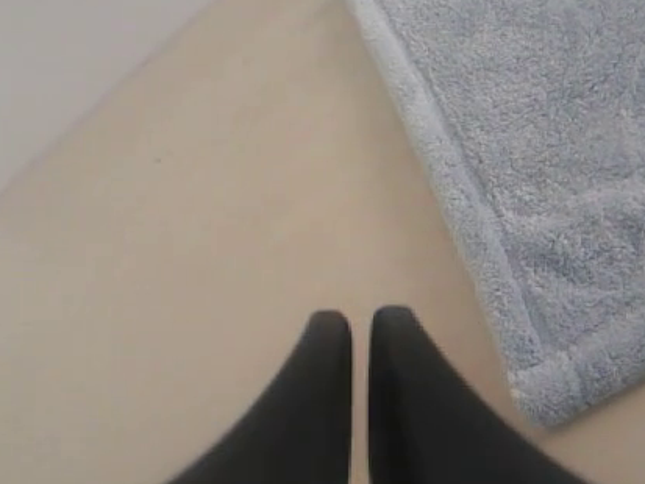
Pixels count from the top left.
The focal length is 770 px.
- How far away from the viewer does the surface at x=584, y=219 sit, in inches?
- 11.4 in
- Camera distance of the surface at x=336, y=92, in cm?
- 45.1 cm
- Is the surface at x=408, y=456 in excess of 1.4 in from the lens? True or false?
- true
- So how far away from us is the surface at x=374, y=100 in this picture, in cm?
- 42.1 cm
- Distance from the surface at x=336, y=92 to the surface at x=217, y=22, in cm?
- 21.6 cm
